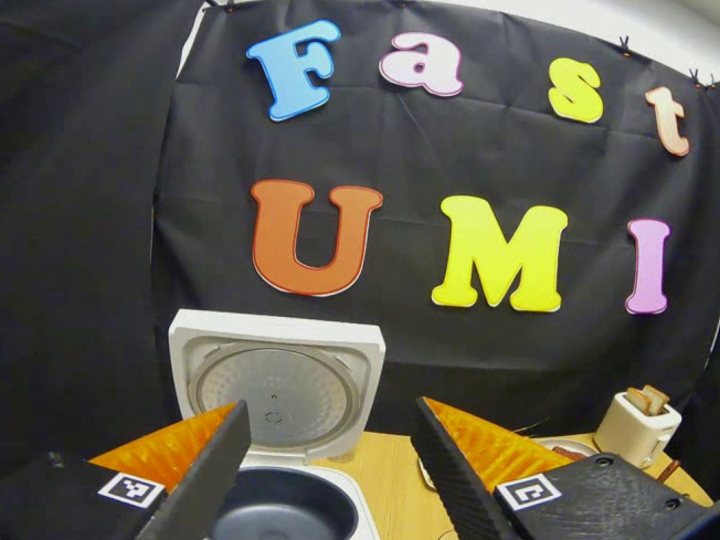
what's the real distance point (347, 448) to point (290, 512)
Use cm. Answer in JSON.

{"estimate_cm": 14.8}

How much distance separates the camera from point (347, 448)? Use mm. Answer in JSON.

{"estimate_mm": 406}

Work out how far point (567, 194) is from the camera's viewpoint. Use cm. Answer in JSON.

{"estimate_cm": 77.1}

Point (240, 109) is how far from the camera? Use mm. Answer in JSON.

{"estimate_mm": 807}

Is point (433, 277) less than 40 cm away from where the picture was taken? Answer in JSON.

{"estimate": false}

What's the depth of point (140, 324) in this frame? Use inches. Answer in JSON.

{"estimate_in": 29.3}

